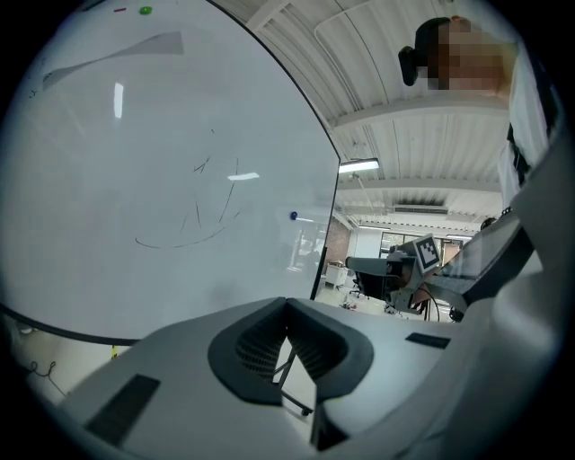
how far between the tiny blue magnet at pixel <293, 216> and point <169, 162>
41.6 cm.

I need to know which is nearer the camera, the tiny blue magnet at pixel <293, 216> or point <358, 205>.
The tiny blue magnet at pixel <293, 216>.

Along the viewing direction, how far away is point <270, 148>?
38.7 cm.

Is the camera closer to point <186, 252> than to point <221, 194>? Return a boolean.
True

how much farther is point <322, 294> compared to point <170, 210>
374.3 cm.

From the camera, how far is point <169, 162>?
19.2 cm.

